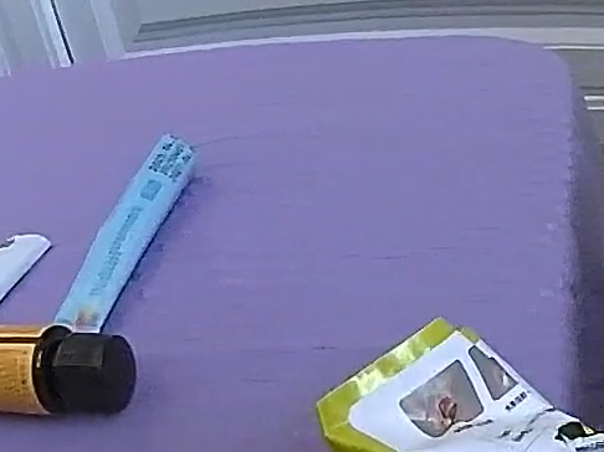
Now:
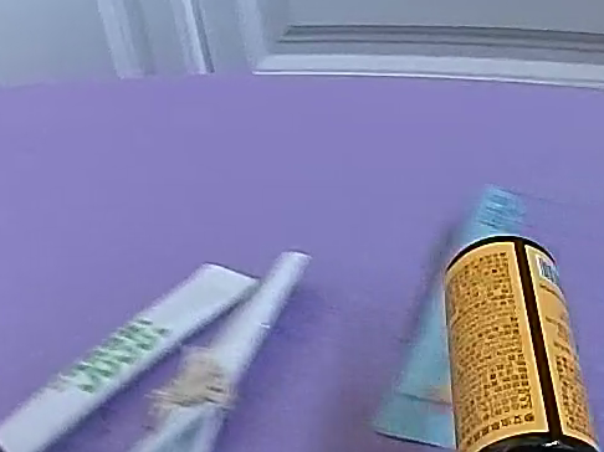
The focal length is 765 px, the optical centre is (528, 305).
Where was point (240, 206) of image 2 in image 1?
[4, 184]
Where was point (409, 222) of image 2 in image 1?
[123, 179]
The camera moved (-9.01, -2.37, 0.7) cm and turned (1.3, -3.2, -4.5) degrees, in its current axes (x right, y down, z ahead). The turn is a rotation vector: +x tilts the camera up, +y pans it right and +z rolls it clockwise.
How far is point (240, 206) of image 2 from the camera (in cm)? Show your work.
Match in image 1: (4, 184)
Lens distortion: too large to triangulate
Estimated depth ≈ 25.8 cm
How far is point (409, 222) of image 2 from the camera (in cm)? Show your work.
Match in image 1: (123, 179)
Lens distortion: too large to triangulate
Estimated depth ≈ 24.9 cm
